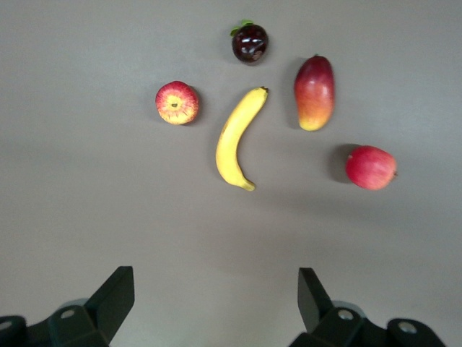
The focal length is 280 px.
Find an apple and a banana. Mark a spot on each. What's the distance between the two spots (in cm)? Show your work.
Apple: pixel (177, 100), depth ≈ 46.2 cm
Banana: pixel (242, 115), depth ≈ 48.5 cm
Difference across the image ≈ 11.1 cm
Depth difference = 48.5 - 46.2 = 2.3 cm
Distance = √(difference across the image² + depth difference²) = √(11.1² + 2.3²) = 11.3 cm
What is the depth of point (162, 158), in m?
0.551
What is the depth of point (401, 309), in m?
0.599
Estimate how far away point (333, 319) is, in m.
0.102
